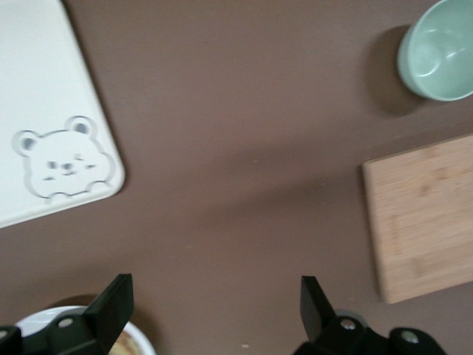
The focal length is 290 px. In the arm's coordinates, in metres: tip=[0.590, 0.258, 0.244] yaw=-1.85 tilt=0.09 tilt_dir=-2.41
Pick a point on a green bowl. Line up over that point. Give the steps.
Green bowl: pixel (436, 49)
Going straight down, the gripper lands at: (216, 192)
Error right in the picture ≈ 0.302 m
Error up in the picture ≈ 0.193 m
Picture right, in the arm's axes = (cos(yaw), sin(yaw)) = (cos(-1.85), sin(-1.85)) = (-0.276, -0.961)
Picture up, in the arm's axes = (-sin(yaw), cos(yaw)) = (0.961, -0.276)
Move = error right · picture right + error up · picture up = 0.302 · (-0.276, -0.961) + 0.193 · (0.961, -0.276) = (0.102, -0.343) m
Target = tip + move = (0.590, 0.258) + (0.102, -0.343) = (0.692, -0.085) m
Distance to move = √(0.102² + (-0.343)²) = 0.358 m
Lined up already (within 0.02 m)? 0.358 ≥ 0.02, so no
